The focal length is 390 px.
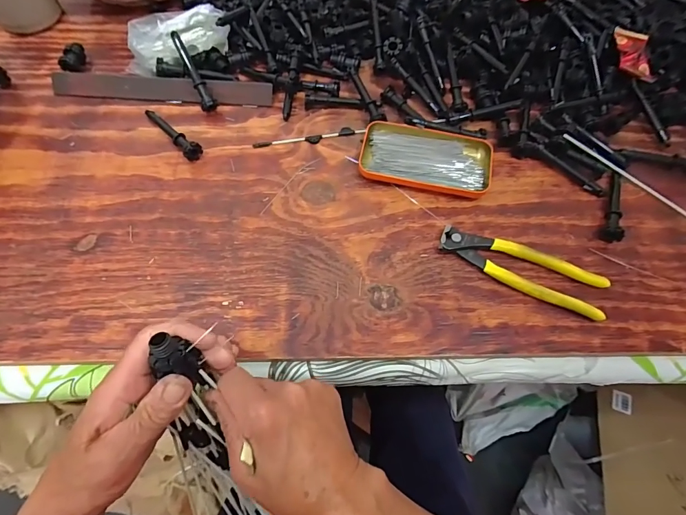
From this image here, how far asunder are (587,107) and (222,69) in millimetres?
457

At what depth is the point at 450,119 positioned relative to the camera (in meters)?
0.47

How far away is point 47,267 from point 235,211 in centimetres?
18.9

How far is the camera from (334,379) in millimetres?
367

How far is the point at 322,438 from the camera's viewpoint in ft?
0.84

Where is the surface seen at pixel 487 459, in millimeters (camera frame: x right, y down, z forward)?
(378, 527, 1014)

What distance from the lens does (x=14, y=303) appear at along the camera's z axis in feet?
1.20

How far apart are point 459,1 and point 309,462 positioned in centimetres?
57.1

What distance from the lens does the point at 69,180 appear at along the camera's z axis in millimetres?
431

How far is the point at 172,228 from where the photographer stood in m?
0.41

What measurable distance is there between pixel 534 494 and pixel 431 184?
31.58 inches

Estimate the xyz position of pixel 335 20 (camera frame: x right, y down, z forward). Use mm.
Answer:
(-11, -315, 518)

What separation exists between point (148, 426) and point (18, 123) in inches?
17.21

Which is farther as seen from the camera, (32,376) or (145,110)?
(145,110)

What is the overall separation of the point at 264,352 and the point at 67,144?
0.34 m

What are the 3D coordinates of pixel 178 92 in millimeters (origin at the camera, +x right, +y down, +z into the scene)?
(-204, -204, 482)

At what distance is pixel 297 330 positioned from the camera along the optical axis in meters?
0.36

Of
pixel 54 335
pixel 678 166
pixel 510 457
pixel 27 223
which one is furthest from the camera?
pixel 510 457

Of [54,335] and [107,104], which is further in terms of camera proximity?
[107,104]

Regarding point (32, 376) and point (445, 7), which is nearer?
point (32, 376)

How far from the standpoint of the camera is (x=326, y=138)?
465 millimetres

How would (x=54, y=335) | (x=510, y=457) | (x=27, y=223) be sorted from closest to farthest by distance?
1. (x=54, y=335)
2. (x=27, y=223)
3. (x=510, y=457)

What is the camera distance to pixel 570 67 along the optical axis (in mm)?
497
